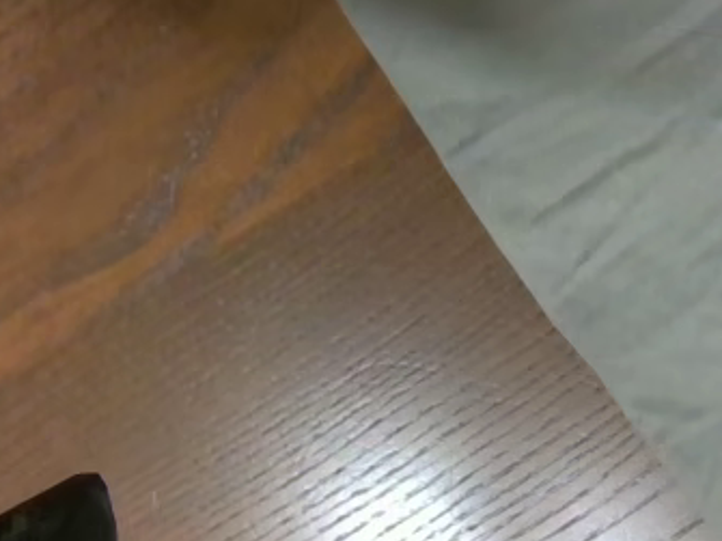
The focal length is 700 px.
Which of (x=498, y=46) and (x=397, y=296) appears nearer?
(x=498, y=46)

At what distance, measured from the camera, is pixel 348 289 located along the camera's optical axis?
215 mm

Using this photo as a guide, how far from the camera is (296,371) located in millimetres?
222

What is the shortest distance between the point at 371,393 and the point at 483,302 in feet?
0.149

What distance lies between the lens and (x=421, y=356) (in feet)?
0.710

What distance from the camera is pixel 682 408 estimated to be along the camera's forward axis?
0.206 meters

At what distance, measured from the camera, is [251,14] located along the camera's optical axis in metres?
0.205

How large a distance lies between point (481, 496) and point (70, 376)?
13.5 centimetres

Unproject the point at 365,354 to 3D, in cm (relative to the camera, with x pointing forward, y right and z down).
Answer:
(21.8, 0.2, 2.6)

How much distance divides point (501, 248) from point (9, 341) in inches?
6.07

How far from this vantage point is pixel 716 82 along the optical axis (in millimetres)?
180

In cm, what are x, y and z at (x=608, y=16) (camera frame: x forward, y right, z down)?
(18.3, 6.8, -6.9)

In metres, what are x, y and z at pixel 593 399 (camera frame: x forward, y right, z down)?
(0.212, 0.073, 0.041)

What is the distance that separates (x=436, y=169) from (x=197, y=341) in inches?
3.57

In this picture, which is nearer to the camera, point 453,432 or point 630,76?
point 630,76

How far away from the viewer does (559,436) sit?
21.5 cm

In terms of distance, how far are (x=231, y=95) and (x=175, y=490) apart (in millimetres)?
126

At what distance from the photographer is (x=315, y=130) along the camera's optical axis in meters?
0.208

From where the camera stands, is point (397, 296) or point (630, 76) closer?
point (630, 76)

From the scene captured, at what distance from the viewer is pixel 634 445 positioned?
213mm

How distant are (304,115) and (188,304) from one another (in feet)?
0.223
